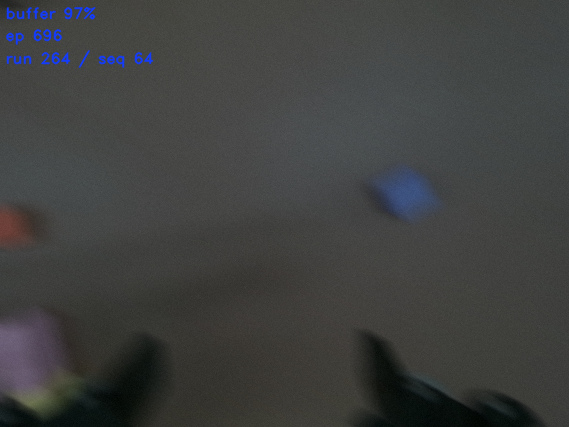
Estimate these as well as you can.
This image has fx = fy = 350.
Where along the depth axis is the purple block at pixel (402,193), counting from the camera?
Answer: 53.2 cm
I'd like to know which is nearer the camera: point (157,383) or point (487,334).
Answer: Point (157,383)
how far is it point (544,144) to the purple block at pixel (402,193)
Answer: 26.9 cm
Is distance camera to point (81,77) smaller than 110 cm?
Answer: Yes
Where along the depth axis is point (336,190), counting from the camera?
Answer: 59.1 cm
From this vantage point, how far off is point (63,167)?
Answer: 59.8 cm
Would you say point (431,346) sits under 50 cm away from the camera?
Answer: No
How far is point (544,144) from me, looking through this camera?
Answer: 57.3 cm
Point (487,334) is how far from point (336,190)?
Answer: 38.1 cm
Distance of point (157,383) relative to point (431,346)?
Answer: 59.3 cm
